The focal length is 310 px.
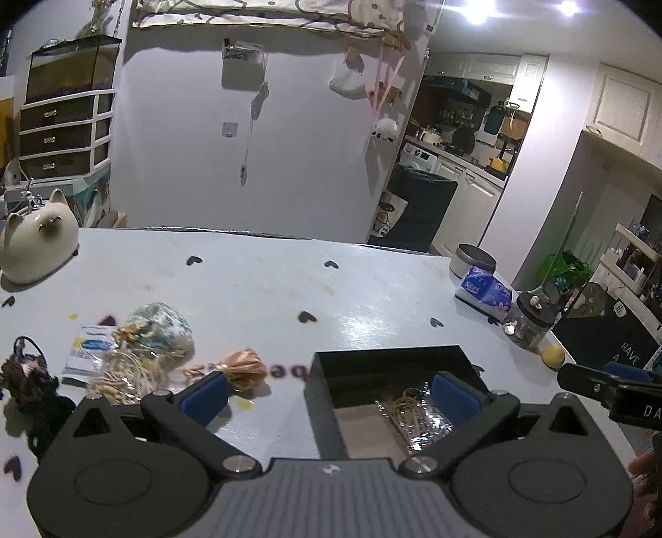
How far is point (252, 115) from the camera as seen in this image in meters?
0.940

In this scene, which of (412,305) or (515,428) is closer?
(515,428)

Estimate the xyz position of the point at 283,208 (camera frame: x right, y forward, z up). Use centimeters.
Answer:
(-18.9, 120.3, 38.0)

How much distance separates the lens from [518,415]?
0.264 ft

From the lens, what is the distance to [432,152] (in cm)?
253.4

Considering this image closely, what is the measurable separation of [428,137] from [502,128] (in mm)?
760

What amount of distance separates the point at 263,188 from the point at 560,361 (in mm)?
1120

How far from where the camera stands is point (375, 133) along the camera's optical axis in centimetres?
104.2

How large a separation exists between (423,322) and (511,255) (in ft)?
5.309

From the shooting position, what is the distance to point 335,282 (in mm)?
548

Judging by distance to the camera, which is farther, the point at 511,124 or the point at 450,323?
the point at 511,124

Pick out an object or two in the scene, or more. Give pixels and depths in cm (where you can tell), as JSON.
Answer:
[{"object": "black open box", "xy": [393, 363], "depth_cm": 35.0}, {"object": "floral cloth pouch", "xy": [165, 330], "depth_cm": 31.2}, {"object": "cat-shaped ceramic pot", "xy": [37, 244]}, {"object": "small card", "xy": [89, 346], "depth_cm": 28.8}]

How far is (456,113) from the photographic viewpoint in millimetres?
2671

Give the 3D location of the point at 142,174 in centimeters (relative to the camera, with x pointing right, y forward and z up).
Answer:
(-72.0, 95.4, 49.4)

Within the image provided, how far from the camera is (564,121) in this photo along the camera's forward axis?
1.192 m

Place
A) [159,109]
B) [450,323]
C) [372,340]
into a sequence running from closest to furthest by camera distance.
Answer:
[372,340] < [450,323] < [159,109]

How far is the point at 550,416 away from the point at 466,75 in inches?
121.14

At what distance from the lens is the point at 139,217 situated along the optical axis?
1.048 metres
